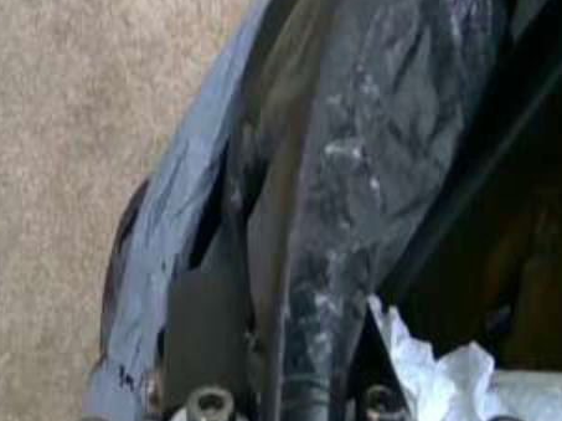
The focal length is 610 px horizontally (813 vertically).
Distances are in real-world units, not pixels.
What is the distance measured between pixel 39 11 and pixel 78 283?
131 millimetres

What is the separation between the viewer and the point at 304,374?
0.089 m

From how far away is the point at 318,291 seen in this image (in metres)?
0.092

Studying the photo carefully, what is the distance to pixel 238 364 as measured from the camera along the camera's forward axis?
0.335ft

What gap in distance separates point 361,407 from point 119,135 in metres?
0.333

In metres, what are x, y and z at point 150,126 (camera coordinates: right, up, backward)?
(-0.091, 0.044, -0.417)

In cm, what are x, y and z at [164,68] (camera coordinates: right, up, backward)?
(-8.4, 7.6, -43.3)

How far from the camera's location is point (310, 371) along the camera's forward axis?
8.9 centimetres

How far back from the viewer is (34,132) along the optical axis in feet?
1.178

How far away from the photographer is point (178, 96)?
1.433 feet

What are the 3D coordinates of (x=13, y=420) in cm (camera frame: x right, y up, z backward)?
(-15.4, -9.0, -32.8)

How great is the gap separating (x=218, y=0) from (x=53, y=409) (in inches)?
10.34

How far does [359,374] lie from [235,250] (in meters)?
0.029

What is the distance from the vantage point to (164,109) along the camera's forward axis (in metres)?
0.428

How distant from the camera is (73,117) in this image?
0.379 meters

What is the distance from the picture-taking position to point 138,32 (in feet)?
1.384

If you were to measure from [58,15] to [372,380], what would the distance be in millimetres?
340
